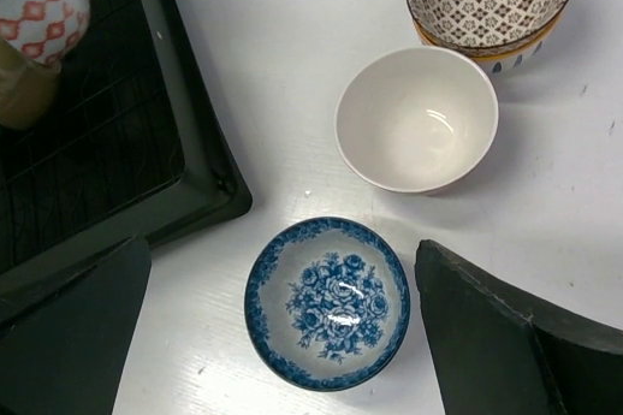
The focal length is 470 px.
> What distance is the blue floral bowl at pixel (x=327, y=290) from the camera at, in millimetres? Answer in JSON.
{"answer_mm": 371}
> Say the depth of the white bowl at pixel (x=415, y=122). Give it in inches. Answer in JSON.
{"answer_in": 15.4}
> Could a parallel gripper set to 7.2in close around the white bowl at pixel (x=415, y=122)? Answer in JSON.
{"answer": true}
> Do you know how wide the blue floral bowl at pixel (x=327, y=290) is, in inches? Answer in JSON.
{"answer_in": 4.6}
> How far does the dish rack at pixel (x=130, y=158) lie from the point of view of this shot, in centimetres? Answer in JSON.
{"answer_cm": 46.2}
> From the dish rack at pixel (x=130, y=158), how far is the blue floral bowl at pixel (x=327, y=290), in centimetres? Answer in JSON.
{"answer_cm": 23.5}
